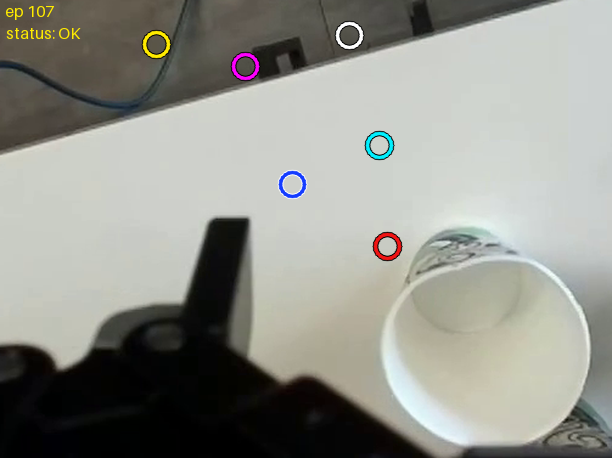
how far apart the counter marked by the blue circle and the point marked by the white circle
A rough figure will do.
Approx. 34 in
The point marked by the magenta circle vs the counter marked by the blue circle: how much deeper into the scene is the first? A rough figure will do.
Approx. 33 in
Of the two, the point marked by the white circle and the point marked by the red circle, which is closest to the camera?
The point marked by the red circle
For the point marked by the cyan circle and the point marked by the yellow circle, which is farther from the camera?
The point marked by the yellow circle
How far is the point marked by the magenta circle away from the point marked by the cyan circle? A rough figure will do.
Approx. 35 in
